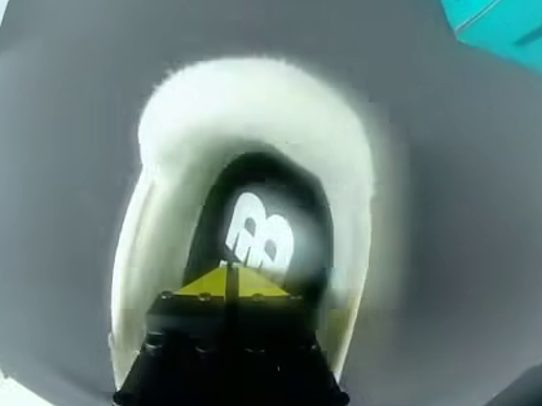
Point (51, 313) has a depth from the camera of 16 cm.
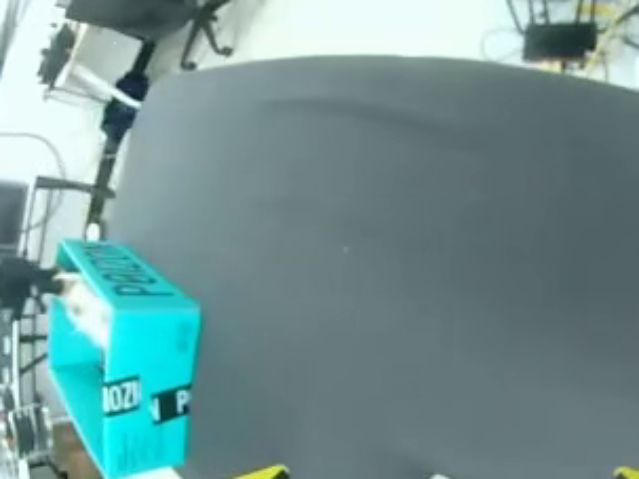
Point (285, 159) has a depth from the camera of 59 cm.
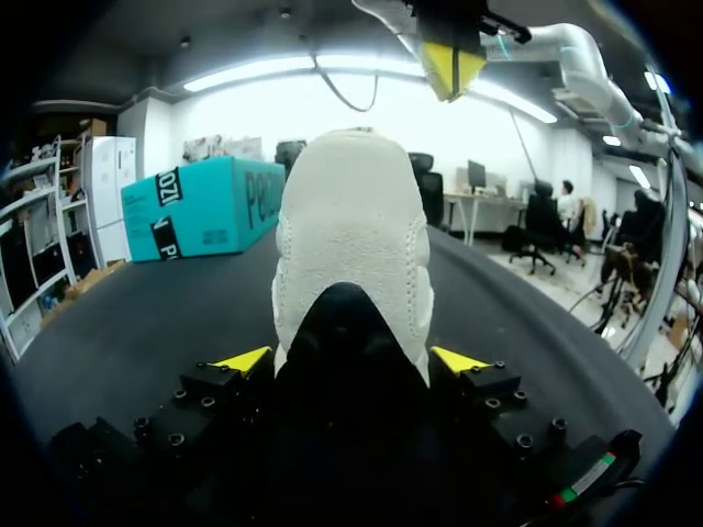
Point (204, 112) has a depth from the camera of 230 cm.
